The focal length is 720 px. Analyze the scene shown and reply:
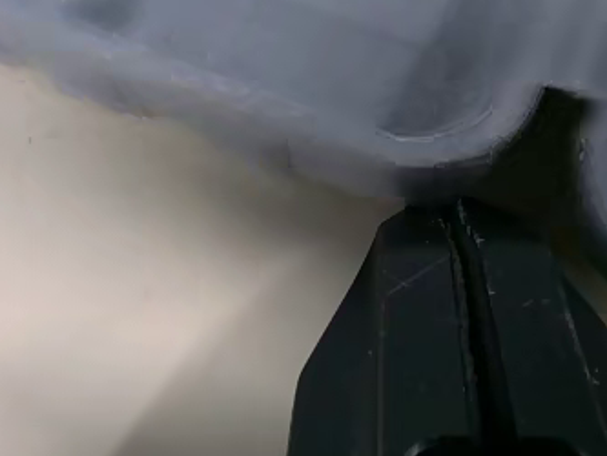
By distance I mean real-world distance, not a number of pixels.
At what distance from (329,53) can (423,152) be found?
3.0cm

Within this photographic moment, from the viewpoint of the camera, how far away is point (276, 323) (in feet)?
0.315

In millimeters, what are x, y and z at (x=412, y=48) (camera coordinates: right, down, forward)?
(15, -25, 98)

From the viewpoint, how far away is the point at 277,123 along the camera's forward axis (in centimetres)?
8.8

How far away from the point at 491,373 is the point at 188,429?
4.7 cm

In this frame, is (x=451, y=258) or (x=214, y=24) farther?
(x=214, y=24)

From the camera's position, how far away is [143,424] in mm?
96

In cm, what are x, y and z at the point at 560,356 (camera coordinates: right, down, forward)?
(2.2, 1.1, 6.1)

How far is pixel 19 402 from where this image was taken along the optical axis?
100 millimetres

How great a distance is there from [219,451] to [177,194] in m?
0.034

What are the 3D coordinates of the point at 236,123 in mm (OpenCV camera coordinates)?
(-8, -14, 93)

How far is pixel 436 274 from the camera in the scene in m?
0.069

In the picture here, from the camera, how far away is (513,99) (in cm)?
7.9

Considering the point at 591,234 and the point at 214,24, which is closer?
the point at 591,234

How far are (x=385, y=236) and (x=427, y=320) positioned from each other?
0.015 meters

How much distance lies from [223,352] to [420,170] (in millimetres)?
37

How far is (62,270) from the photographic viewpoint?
0.343 feet

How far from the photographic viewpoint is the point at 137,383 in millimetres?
98

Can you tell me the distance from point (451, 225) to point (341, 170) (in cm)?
1.7

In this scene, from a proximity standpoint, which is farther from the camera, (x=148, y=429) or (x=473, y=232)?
(x=148, y=429)

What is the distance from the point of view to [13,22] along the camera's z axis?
0.320 feet
